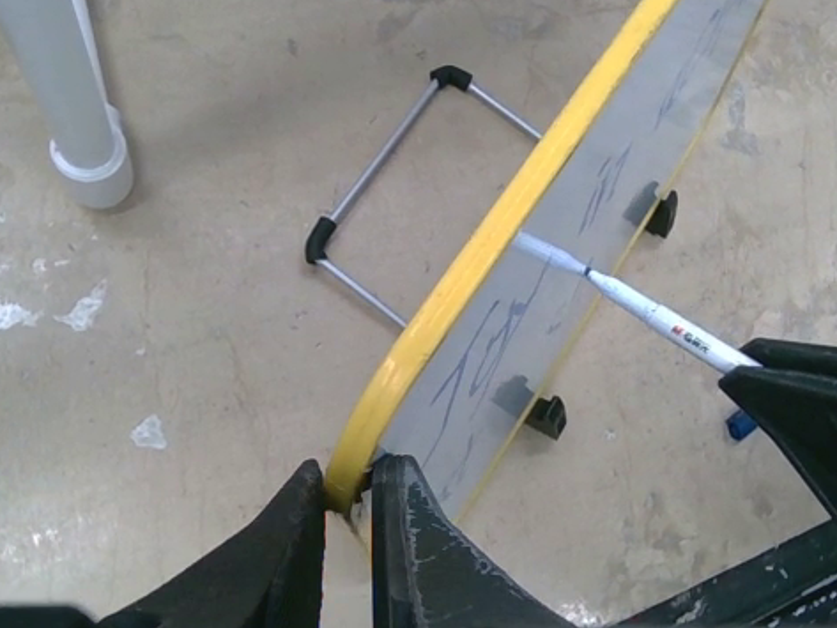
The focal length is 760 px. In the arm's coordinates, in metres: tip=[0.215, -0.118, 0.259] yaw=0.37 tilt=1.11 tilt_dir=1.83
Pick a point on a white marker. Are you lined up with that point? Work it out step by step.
White marker: at (664, 321)
Spot straight below the gripper: (361, 465)
Gap right in the image: about 0.133 m
Gap up in the image: about 0.066 m
Image right, in the arm's axes = (cos(yaw), sin(yaw)) = (cos(0.37), sin(0.37)) = (0.932, 0.362)
Image up, in the arm's axes = (-sin(yaw), cos(yaw)) = (-0.362, 0.932)
Move = gap right * image right + gap up * image up = 0.133 * (0.932, 0.362) + 0.066 * (-0.362, 0.932) = (0.100, 0.110) m
Target = tip + move = (0.215, -0.118) + (0.100, 0.110) = (0.315, -0.008) m
Distance to move = sqrt(0.100^2 + 0.110^2) = 0.149 m
Lined up (within 0.02 m)? 0.149 >= 0.02, so no
